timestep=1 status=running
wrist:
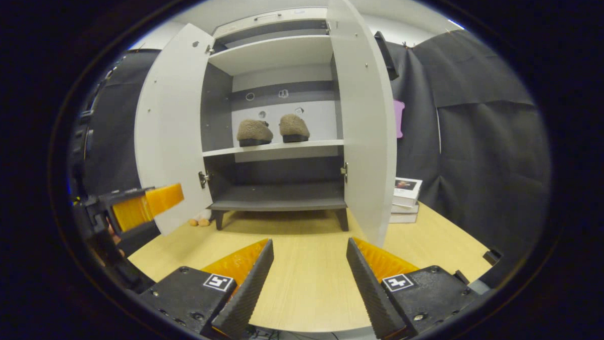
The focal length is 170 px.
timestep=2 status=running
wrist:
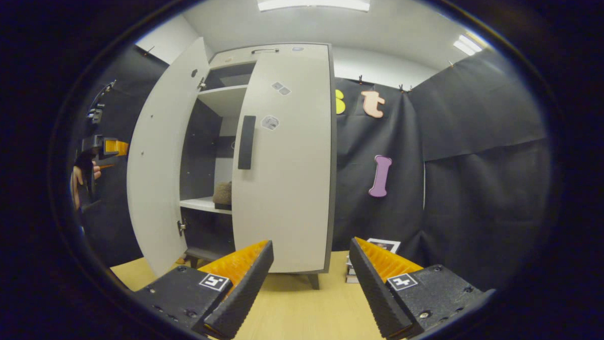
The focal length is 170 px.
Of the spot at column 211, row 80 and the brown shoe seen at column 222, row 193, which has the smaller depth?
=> The brown shoe seen at column 222, row 193.
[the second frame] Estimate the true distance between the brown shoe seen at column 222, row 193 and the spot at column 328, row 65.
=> 0.578 m.
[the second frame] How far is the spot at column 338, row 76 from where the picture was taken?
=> 1.088 m.
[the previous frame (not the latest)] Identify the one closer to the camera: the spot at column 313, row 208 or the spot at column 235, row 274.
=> The spot at column 235, row 274.
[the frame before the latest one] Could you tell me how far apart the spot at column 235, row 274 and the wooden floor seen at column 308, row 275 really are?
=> 0.320 m.
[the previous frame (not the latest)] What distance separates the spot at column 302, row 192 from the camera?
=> 0.563 m.
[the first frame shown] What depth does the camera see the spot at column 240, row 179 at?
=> 0.748 m.
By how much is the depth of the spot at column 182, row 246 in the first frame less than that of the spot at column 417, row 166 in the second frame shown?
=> 0.467 m.
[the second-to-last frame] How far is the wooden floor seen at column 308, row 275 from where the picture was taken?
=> 0.313 m.
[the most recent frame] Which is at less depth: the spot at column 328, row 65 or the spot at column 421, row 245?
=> The spot at column 328, row 65.
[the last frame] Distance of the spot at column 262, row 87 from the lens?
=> 0.417 m.
